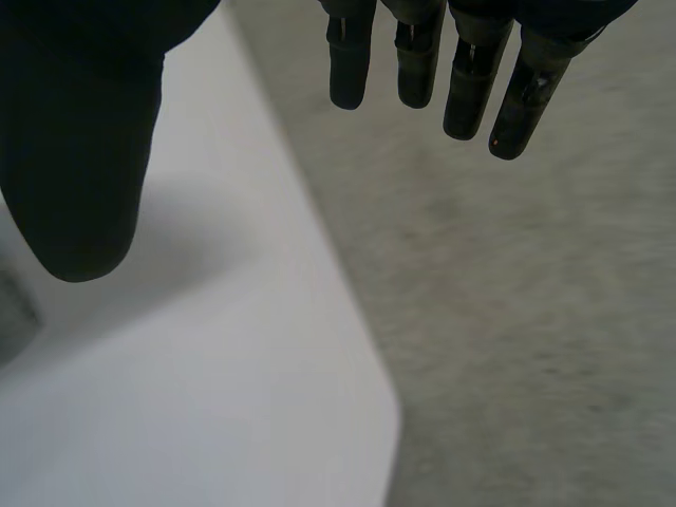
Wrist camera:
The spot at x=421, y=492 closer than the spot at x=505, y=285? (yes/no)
no
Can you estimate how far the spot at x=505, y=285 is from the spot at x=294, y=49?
40.5 cm
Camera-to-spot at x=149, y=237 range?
25.5 cm
